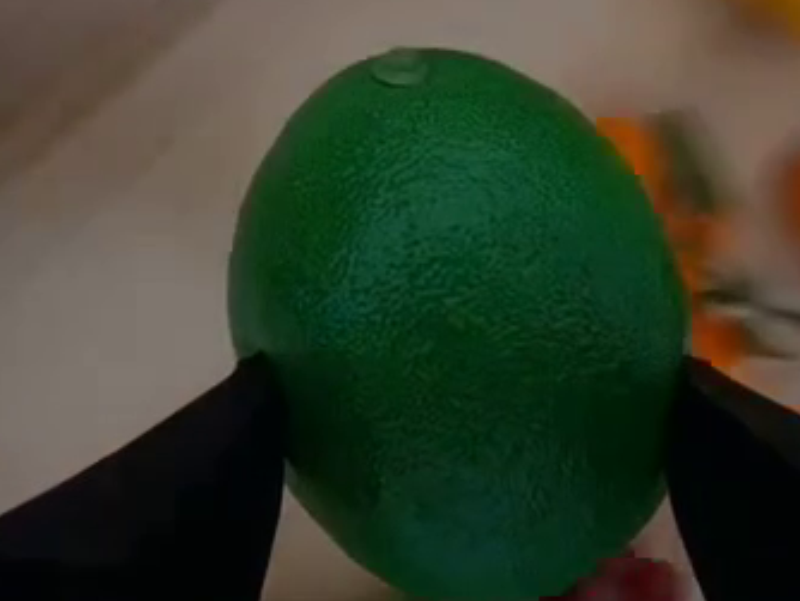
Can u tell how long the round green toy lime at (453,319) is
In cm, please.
Best guess, 7.5 cm.
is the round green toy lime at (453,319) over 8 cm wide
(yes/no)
no
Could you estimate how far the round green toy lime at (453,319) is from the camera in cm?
Close to 9.0 cm.
